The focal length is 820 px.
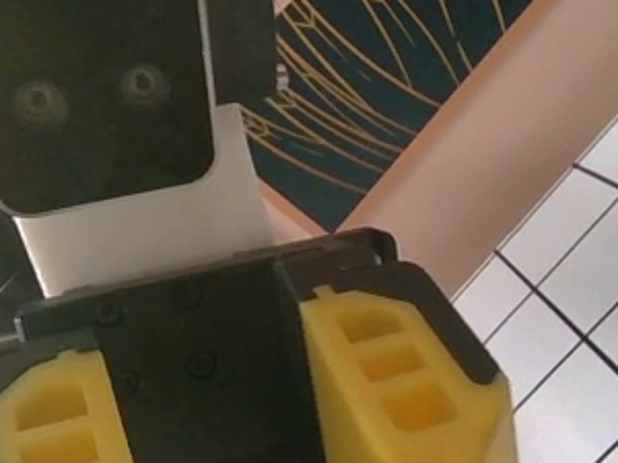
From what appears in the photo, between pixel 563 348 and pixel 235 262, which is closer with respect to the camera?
pixel 235 262

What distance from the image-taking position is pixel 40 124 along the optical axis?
0.148 metres

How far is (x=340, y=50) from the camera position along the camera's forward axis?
74.1 centimetres

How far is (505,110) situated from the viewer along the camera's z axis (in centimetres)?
76.3

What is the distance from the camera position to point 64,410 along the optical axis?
13.2cm

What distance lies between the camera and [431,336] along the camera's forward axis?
139 millimetres

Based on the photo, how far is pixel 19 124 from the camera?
14.7 cm

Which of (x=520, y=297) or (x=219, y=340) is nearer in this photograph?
(x=219, y=340)

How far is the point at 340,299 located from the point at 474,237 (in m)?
0.658

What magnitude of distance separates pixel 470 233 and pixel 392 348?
0.667m

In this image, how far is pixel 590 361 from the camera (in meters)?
0.514

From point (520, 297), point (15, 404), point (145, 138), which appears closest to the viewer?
point (15, 404)

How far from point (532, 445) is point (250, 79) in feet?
1.352

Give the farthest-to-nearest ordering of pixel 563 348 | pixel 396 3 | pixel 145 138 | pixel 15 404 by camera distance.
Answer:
pixel 396 3 > pixel 563 348 > pixel 145 138 > pixel 15 404

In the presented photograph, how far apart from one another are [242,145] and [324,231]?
612 mm

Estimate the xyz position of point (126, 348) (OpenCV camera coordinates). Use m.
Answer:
(-0.036, 0.024, 0.162)

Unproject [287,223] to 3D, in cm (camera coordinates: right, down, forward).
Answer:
(-2.0, -0.6, 77.5)

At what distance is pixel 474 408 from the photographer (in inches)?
4.82

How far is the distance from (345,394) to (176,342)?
0.048 m

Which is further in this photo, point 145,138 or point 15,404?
point 145,138

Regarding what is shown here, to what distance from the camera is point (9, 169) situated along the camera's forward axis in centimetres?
15.0

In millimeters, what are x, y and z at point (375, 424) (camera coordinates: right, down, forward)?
(10, 29, 121)

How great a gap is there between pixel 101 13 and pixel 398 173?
640 millimetres
